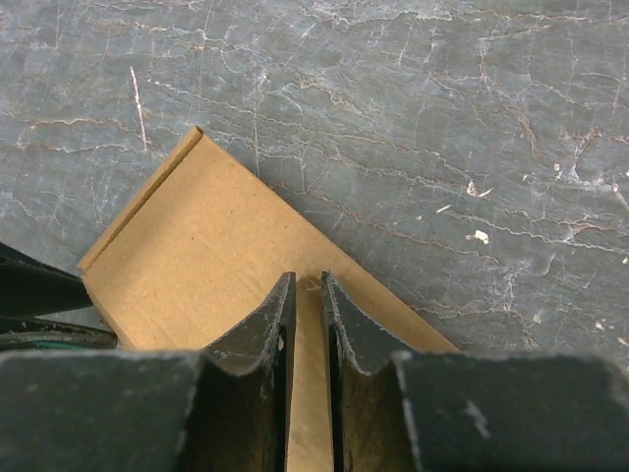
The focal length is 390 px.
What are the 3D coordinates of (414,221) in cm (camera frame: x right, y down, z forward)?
(5.3, -0.8, 20.2)

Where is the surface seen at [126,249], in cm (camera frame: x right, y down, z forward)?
(-8.7, 0.6, 17.9)

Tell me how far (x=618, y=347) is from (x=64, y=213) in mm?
322

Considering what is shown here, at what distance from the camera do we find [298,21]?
245 mm

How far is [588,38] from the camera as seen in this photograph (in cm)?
20.1

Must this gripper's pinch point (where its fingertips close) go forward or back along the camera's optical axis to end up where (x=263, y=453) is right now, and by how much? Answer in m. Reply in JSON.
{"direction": "back", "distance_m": 0.081}

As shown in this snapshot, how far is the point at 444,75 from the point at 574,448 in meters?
0.221

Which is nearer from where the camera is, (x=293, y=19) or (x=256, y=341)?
(x=256, y=341)

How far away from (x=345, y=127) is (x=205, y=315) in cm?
13.0

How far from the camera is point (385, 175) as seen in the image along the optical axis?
0.211 m

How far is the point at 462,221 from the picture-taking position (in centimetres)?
19.6

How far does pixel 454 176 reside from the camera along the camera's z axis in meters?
0.202

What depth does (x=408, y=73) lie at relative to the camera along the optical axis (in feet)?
0.721

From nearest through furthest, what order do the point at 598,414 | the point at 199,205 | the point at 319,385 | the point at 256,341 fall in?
the point at 598,414, the point at 256,341, the point at 319,385, the point at 199,205

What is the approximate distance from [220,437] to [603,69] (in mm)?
247

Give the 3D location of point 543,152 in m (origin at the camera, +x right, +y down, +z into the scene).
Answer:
(0.118, -0.043, 0.194)

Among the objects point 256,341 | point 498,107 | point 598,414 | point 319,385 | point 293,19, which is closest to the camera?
point 598,414

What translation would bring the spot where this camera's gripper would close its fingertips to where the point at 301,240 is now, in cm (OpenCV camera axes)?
(-0.3, -1.7, 1.6)

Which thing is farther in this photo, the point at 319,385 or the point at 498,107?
the point at 498,107

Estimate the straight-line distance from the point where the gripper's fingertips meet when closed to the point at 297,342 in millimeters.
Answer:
24

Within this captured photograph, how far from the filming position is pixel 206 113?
0.246 m

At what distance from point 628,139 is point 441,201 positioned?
93 mm

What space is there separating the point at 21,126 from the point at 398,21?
0.277m

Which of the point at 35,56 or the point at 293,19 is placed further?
the point at 35,56

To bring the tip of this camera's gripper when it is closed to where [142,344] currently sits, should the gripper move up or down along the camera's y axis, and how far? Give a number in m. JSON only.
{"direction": "down", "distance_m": 0.029}

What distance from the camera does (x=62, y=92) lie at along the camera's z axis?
0.915ft

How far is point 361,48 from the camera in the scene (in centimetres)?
23.0
